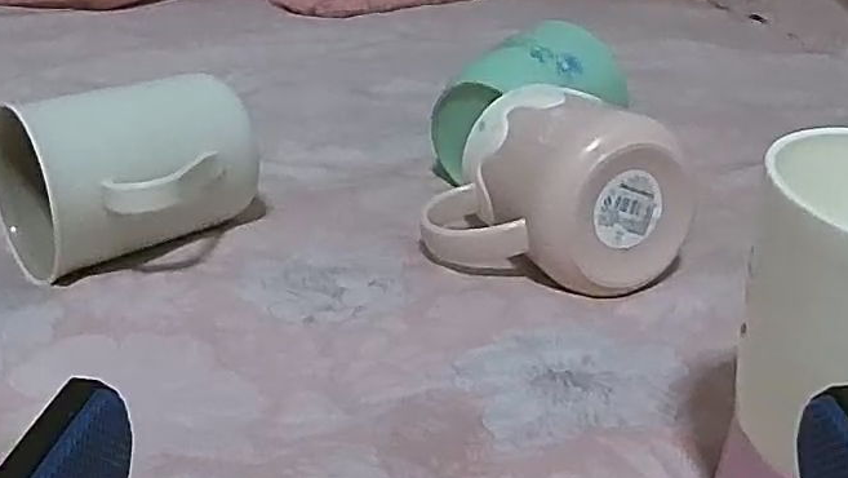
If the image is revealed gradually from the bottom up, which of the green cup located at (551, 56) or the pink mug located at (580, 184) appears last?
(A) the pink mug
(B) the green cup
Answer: (B)
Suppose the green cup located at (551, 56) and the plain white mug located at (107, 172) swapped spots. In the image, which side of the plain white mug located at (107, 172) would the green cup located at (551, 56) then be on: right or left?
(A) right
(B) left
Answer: (B)
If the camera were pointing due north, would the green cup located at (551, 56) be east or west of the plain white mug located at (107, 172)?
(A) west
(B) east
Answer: (B)
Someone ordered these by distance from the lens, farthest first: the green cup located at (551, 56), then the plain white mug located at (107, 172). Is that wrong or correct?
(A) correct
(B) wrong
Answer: (A)
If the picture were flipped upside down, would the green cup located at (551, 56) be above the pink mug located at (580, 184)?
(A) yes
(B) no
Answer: (B)
